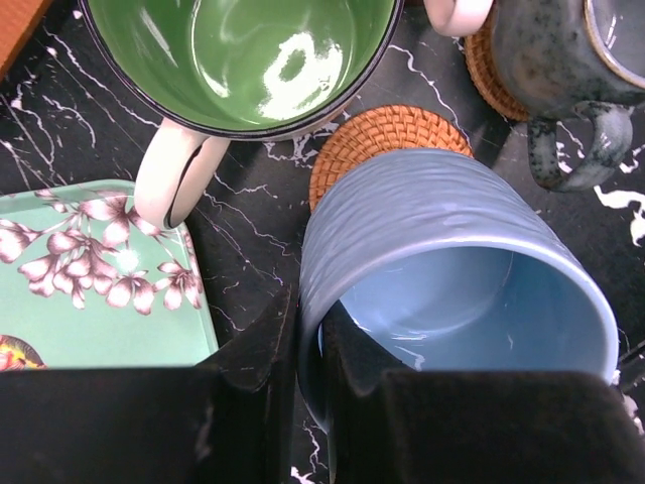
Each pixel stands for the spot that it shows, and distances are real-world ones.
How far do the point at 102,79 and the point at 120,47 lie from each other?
13.5 cm

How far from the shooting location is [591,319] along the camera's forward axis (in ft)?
0.36

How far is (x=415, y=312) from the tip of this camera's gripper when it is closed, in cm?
5.2

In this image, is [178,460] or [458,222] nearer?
[178,460]

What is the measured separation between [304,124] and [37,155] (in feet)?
0.69

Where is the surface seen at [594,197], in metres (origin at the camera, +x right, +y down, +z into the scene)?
(0.184, -0.031, 0.257)

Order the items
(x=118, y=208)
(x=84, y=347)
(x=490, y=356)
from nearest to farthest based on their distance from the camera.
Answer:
1. (x=490, y=356)
2. (x=118, y=208)
3. (x=84, y=347)

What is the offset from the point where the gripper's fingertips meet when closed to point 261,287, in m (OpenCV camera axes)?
(-0.035, 0.011, 0.122)

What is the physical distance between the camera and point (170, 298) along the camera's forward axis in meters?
0.27

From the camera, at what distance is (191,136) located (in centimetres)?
14.2

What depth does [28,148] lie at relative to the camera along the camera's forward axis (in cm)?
24.6

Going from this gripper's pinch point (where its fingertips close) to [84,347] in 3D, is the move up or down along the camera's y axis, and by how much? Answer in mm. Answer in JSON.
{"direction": "down", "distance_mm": 53}

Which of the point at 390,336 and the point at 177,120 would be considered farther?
the point at 390,336

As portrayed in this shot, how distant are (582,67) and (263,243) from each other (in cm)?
19.0

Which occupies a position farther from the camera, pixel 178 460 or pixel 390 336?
pixel 390 336

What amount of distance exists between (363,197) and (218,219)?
15.1cm

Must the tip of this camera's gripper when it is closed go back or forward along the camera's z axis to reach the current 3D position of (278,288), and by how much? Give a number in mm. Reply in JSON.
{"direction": "forward", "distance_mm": 122}

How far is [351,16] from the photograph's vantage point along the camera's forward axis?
8.42 inches

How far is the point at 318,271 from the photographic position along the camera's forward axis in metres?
0.12

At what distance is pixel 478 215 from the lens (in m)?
0.10

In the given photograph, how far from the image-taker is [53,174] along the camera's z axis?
0.25m

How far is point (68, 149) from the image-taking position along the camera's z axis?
0.25 meters

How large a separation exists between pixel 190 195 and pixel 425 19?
17.0 centimetres

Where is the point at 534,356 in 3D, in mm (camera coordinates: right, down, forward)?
(78, 40, 139)

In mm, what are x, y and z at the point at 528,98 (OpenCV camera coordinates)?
(107, -74, 197)

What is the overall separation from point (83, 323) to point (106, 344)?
0.02 metres

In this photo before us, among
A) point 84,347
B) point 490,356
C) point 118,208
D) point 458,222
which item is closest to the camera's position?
point 458,222
